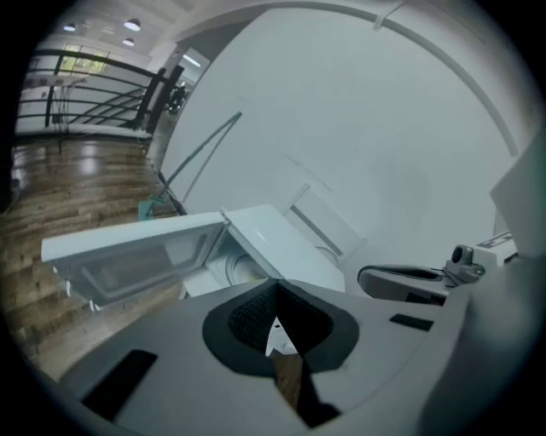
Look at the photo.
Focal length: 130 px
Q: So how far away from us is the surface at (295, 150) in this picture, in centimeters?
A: ~53.8 centimeters
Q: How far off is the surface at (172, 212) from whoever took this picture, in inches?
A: ~36.7 inches
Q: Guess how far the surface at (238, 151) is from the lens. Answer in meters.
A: ~0.651 meters
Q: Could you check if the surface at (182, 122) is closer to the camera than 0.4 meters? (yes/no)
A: no
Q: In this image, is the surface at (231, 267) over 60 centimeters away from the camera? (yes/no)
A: no
